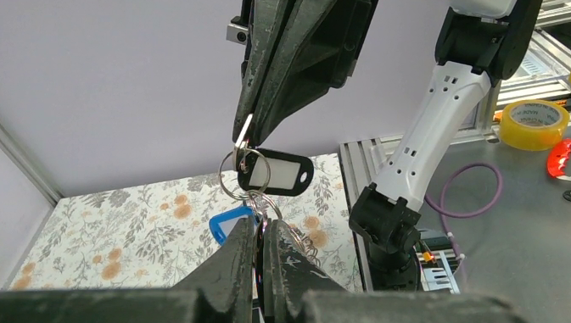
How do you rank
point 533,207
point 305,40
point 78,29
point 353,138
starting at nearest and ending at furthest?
point 305,40
point 533,207
point 78,29
point 353,138

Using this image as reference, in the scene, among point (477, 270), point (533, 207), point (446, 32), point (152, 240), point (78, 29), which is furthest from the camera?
point (152, 240)

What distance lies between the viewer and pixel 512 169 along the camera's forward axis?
68.4 centimetres

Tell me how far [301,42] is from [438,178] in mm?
617

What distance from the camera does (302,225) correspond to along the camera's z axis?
0.681m

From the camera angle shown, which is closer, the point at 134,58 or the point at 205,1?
the point at 205,1

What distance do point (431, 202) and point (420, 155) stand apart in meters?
0.214

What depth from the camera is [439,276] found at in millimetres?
551

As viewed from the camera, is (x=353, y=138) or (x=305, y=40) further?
(x=353, y=138)

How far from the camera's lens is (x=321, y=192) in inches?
28.97

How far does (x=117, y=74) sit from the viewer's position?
71.2 centimetres

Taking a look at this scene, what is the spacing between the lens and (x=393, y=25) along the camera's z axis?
0.675 meters

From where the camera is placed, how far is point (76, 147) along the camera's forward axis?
0.821m

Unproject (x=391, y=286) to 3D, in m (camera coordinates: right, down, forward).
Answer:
(0.159, 0.188, 0.544)

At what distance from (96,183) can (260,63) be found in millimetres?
876

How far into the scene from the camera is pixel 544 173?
2.177 ft

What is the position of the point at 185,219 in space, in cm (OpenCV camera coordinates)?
(-21.0, 12.3, 75.1)

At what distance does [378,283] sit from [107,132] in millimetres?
645

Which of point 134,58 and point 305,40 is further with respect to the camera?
point 134,58

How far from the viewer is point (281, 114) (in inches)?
6.98

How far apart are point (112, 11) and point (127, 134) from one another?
26.6 centimetres

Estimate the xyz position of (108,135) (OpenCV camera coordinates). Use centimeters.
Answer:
(-39.7, -5.9, 80.1)

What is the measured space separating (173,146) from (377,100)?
0.460 meters
